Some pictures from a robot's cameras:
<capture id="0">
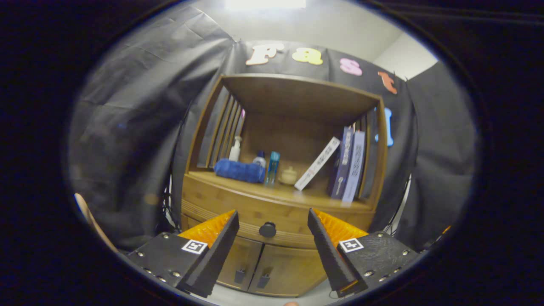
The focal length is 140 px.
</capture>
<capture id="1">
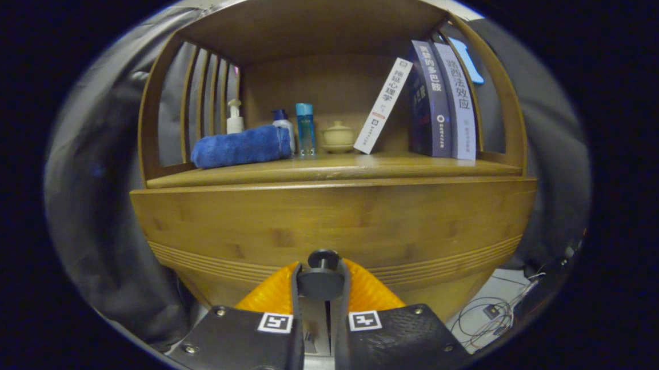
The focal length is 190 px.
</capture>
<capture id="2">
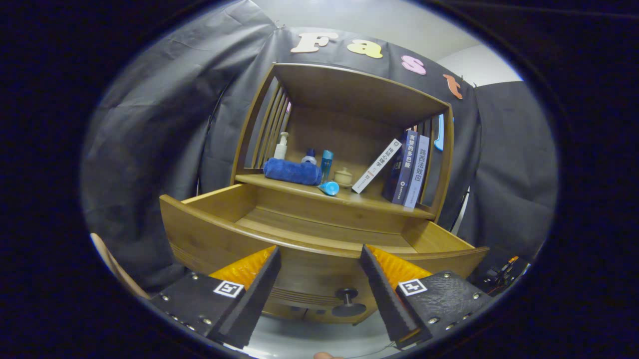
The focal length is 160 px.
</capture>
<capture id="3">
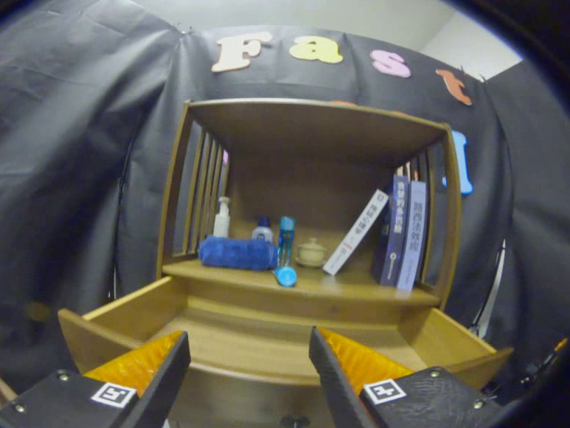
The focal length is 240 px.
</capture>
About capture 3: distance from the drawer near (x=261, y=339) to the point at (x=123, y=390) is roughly 14.7 in
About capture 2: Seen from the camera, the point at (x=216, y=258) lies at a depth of 5.6 in.
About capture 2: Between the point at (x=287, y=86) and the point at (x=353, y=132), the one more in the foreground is the point at (x=287, y=86).
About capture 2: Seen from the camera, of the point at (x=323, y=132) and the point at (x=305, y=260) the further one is the point at (x=323, y=132).
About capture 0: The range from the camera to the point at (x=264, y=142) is 27.1 in.
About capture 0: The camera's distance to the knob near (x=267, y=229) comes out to 10.8 in.
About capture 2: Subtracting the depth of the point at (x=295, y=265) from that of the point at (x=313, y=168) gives 12.9 in.
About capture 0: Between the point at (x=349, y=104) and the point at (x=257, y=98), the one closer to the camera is the point at (x=349, y=104).
